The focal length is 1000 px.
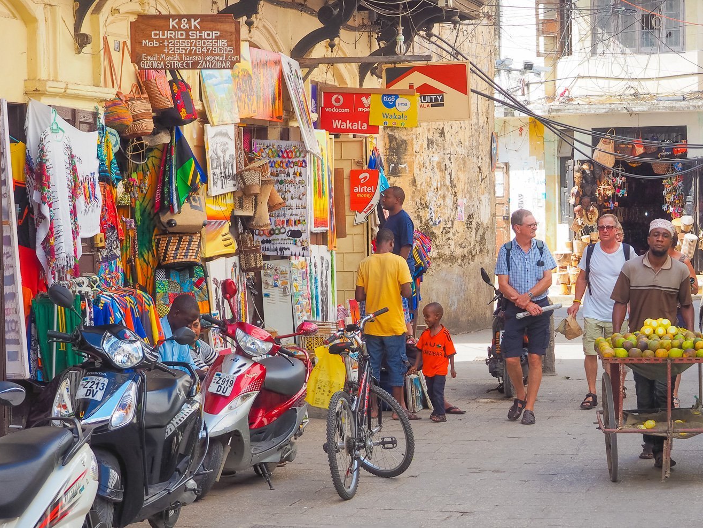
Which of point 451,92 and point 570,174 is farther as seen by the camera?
point 570,174

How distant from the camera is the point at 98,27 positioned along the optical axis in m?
7.93

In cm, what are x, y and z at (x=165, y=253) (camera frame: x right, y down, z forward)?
(-160, -9, 861)

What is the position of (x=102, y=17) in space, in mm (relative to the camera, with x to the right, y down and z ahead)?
(-2000, -1980, 8029)

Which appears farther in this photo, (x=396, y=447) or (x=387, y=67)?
(x=387, y=67)

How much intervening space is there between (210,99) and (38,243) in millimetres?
2749

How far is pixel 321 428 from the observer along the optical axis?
9.42 m

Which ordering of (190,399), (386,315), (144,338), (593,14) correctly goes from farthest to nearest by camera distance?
(593,14) → (386,315) → (144,338) → (190,399)

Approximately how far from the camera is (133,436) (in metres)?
5.09

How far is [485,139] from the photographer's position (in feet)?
61.1

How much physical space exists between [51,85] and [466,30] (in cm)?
1144

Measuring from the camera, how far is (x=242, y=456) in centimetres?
672

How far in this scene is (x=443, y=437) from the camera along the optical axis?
9003mm

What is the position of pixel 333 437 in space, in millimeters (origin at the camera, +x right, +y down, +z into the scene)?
(-118, 1138, 6556)

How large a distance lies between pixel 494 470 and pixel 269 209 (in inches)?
160

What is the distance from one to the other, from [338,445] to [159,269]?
9.31ft

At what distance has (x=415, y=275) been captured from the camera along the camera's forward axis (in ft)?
38.7

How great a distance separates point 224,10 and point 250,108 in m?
1.03

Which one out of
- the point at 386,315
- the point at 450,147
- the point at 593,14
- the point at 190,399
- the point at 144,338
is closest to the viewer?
the point at 190,399

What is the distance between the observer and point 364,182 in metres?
12.6

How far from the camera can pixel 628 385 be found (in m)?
11.9

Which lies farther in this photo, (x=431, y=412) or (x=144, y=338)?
(x=431, y=412)

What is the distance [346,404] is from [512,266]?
3.46m
